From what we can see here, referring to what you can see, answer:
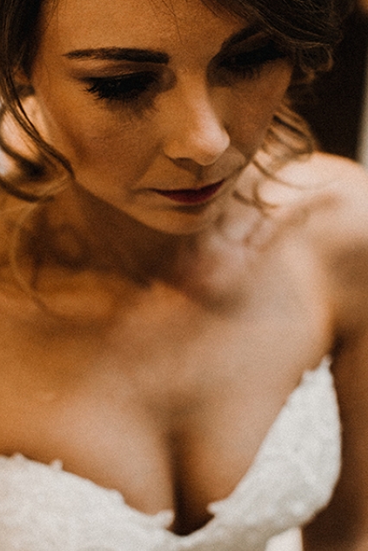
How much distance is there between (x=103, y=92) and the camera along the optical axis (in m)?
0.53

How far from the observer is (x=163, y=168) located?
567mm

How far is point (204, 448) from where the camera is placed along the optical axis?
2.50 ft

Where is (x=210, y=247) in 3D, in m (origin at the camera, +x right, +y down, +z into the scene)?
(0.02, -0.03, 0.81)

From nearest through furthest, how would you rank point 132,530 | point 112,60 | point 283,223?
point 112,60
point 132,530
point 283,223

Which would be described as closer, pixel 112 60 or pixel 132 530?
pixel 112 60

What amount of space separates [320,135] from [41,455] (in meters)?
1.30

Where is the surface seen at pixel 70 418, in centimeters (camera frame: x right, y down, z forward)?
(-9, 12, 72)

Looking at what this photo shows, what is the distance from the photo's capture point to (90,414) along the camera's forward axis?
2.38 feet

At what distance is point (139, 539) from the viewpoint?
0.70 m

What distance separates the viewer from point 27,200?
69 cm

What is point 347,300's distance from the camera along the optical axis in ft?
2.78

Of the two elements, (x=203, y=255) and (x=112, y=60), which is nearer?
(x=112, y=60)

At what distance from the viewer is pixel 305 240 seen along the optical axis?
0.83 metres

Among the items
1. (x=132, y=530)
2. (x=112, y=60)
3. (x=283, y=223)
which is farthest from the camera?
(x=283, y=223)

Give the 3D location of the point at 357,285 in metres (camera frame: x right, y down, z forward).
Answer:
(0.16, 0.01, 0.85)

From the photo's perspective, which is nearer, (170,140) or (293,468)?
(170,140)

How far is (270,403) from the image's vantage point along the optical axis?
0.79 metres

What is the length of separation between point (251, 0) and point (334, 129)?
1.61 meters

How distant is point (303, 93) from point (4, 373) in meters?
0.33

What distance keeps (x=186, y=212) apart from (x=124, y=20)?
150mm

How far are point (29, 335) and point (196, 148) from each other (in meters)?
0.26

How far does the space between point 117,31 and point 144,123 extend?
0.21 feet
